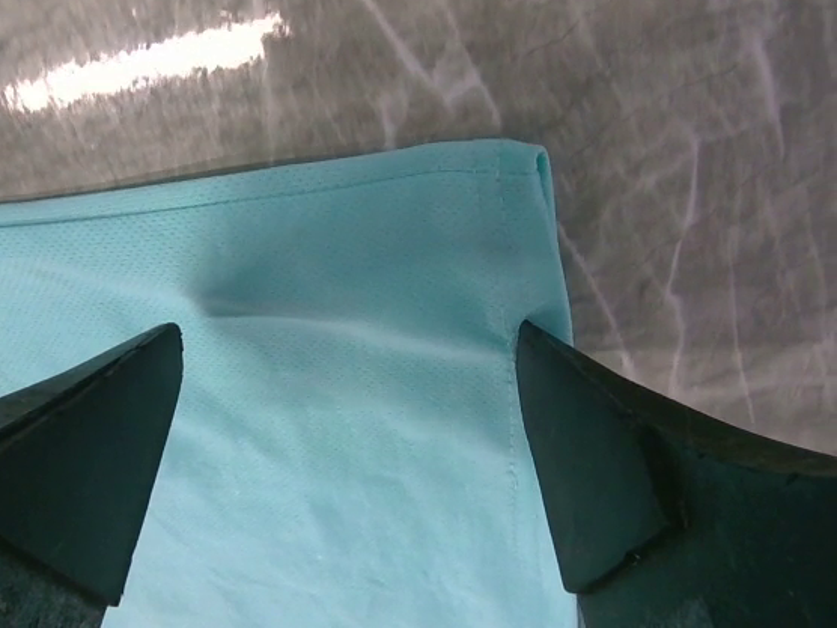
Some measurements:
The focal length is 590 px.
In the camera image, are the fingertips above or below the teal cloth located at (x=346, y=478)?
Above.
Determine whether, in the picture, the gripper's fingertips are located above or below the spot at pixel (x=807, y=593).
Above.
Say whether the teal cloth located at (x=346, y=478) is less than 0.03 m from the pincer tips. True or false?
False.
